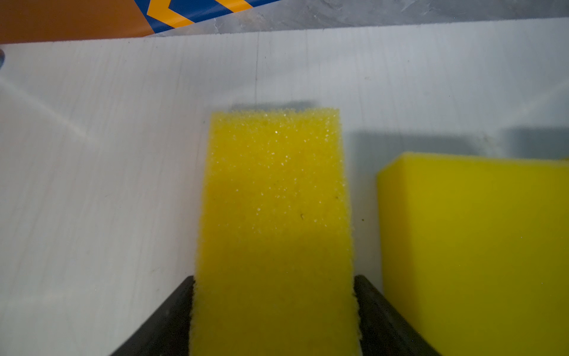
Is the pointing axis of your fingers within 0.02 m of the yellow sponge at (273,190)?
no
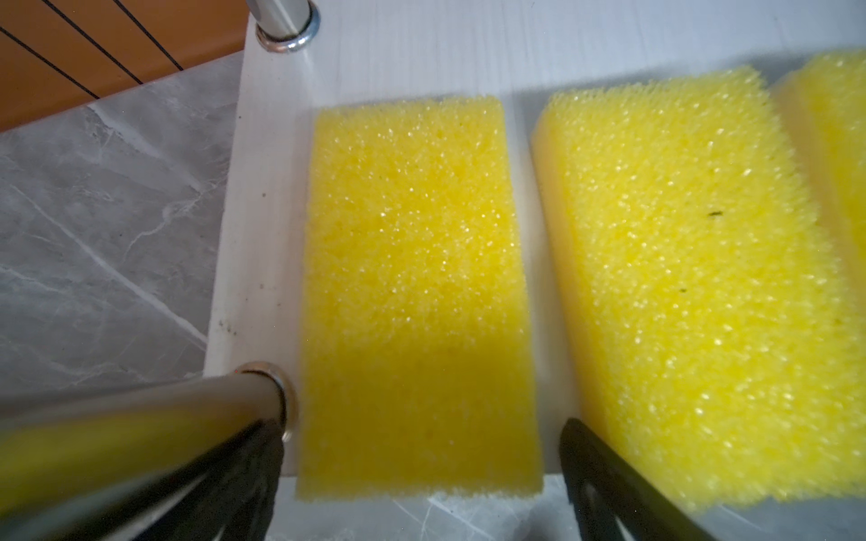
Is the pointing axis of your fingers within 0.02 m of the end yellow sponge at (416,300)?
no
